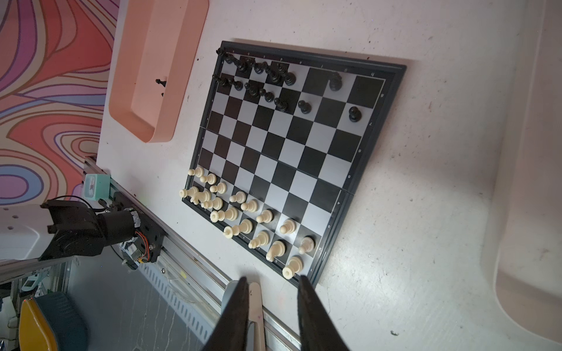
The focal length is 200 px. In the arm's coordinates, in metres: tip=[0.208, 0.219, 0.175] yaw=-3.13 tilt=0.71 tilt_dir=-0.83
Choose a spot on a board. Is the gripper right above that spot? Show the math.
Board: pixel (293, 157)
Where the gripper would land: (331, 228)
Offset right in the image ~ -0.045 m
Offset up in the image ~ 0.076 m
Image right, in the arm's axes = (cos(yaw), sin(yaw)) = (cos(-3.13), sin(-3.13)) = (-1.000, -0.012)
Image up, in the arm's axes = (-sin(yaw), cos(yaw)) = (0.012, -1.000)
Move = offset right * image right + offset up * image up = -0.045 * (-1.000, -0.012) + 0.076 * (0.012, -1.000) = (0.046, -0.075) m
Goal = tip + move = (0.208, 0.219) + (0.046, -0.075) = (0.254, 0.144) m
Length of the move = sqrt(0.046**2 + (-0.075)**2) = 0.088 m
Lined up (within 0.02 m)? 0.088 >= 0.02, so no
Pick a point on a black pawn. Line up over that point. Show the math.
Black pawn: pixel (354, 111)
Where the gripper would land: (331, 228)
Offset right in the image ~ 0.025 m
Offset up in the image ~ 0.116 m
Image right, in the arm's axes = (cos(yaw), sin(yaw)) = (cos(-3.13), sin(-3.13)) = (-1.000, -0.012)
Image up, in the arm's axes = (-sin(yaw), cos(yaw)) = (0.012, -1.000)
Move = offset right * image right + offset up * image up = 0.025 * (-1.000, -0.012) + 0.116 * (0.012, -1.000) = (-0.024, -0.116) m
Goal = tip + move = (0.208, 0.219) + (-0.024, -0.116) = (0.184, 0.103) m
Length of the move = sqrt((-0.024)**2 + (-0.116)**2) = 0.118 m
Already lined up (within 0.02 m)? 0.118 >= 0.02, so no
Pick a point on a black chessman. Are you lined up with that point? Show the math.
Black chessman: pixel (268, 95)
Where the gripper would land: (331, 228)
Offset right in the image ~ -0.074 m
Offset up in the image ~ 0.150 m
Image right, in the arm's axes = (cos(yaw), sin(yaw)) = (cos(-3.13), sin(-3.13)) = (-1.000, -0.012)
Image up, in the arm's axes = (-sin(yaw), cos(yaw)) = (0.012, -1.000)
Move = offset right * image right + offset up * image up = -0.074 * (-1.000, -0.012) + 0.150 * (0.012, -1.000) = (0.076, -0.149) m
Goal = tip + move = (0.208, 0.219) + (0.076, -0.149) = (0.284, 0.070) m
Length of the move = sqrt(0.076**2 + (-0.149)**2) = 0.167 m
Lined up (within 0.02 m)? 0.167 >= 0.02, so no
